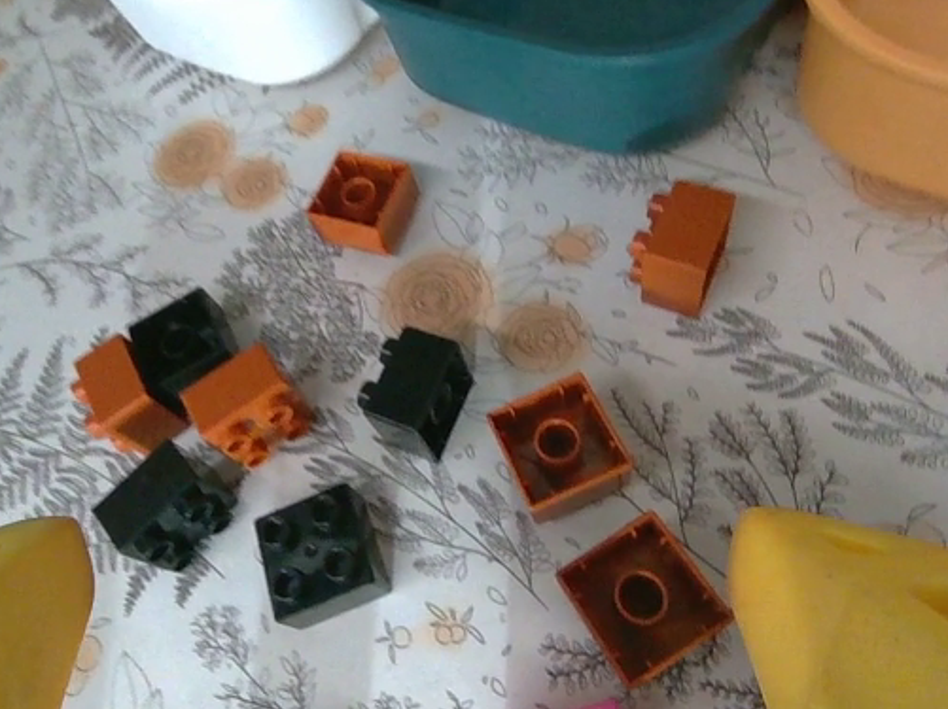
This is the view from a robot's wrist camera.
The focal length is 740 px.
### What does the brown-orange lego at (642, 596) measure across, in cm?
3.1cm, roughly.

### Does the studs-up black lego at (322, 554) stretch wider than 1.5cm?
yep

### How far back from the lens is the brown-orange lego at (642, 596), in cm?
I'd estimate 19.0cm.

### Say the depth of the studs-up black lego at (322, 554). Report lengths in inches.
It's 8.4in away.

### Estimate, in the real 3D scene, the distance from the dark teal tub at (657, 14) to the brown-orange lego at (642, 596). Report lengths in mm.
About 236mm, straight-line.

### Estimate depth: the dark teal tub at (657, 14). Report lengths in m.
Roughly 0.315m.

